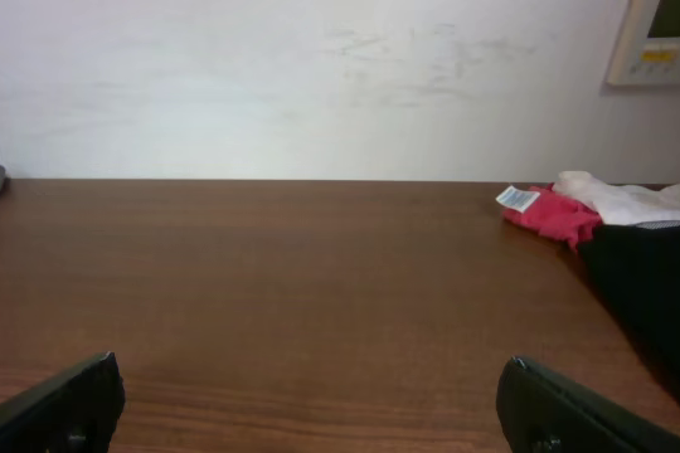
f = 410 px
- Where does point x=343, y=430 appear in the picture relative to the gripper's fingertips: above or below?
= Below
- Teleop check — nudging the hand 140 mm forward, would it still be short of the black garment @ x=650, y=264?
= Yes
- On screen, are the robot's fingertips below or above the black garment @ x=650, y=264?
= Below
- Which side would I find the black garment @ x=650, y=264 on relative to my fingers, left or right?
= right
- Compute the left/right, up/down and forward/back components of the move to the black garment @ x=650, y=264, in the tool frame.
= Right by 318 mm / down by 121 mm / forward by 261 mm
